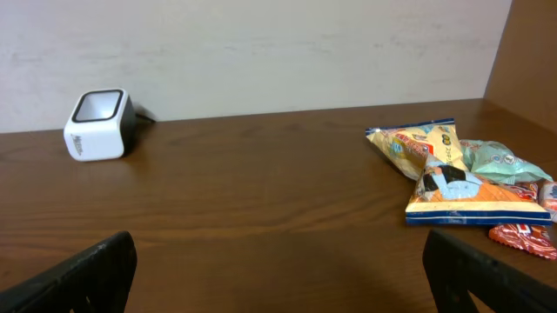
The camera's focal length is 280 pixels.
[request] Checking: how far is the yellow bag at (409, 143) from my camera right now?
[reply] About 35.2 centimeters
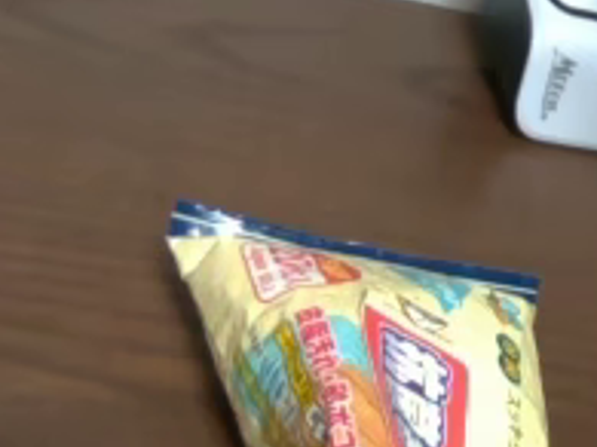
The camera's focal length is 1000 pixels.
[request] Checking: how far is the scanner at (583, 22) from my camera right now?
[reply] About 48.8 centimeters
